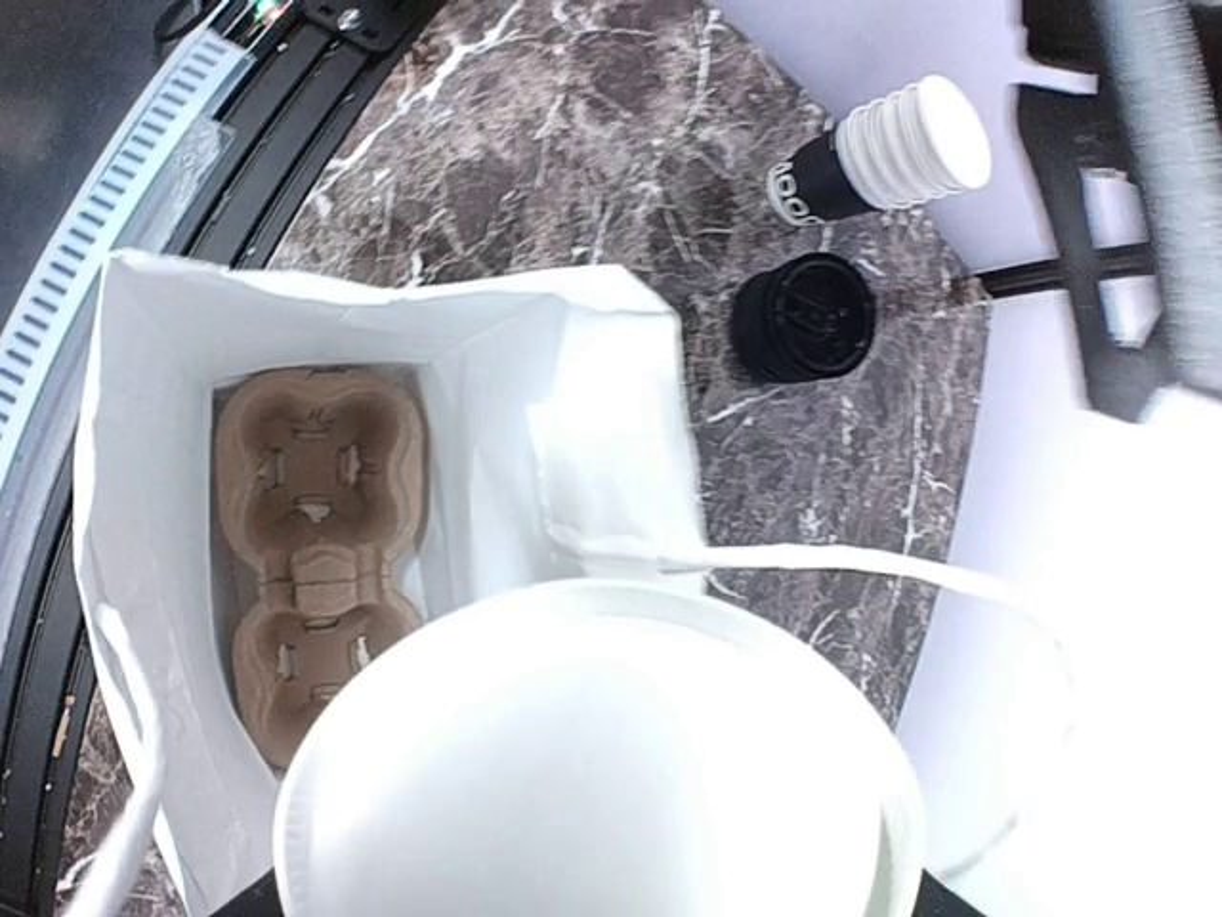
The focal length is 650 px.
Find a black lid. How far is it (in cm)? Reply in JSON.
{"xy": [804, 318], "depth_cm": 43.9}
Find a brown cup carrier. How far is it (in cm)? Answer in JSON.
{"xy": [316, 545], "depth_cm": 29.5}
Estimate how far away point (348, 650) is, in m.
0.319
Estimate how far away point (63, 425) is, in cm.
27.3
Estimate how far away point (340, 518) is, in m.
0.309
